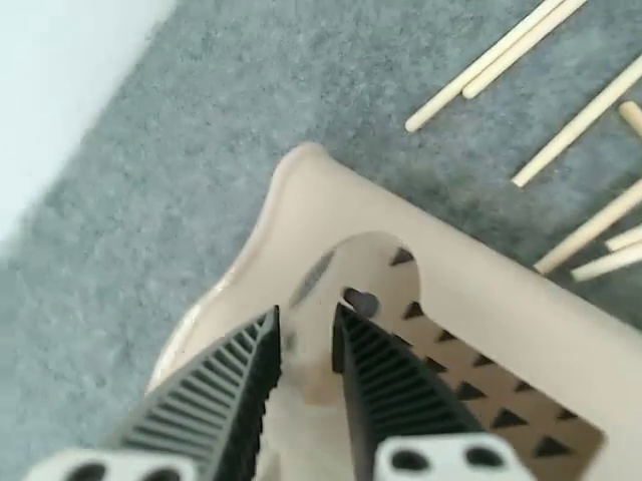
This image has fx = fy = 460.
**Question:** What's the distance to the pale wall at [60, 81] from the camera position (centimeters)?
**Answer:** It's 24 centimeters away.

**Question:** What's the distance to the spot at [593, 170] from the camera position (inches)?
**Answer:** Close to 6 inches.

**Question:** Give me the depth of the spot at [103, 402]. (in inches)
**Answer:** I'd say 9 inches.

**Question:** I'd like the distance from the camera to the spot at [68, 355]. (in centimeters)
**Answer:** Depth: 24 centimeters.

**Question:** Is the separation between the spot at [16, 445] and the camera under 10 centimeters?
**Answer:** no

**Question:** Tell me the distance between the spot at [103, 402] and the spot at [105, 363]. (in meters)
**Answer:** About 0.02 meters.

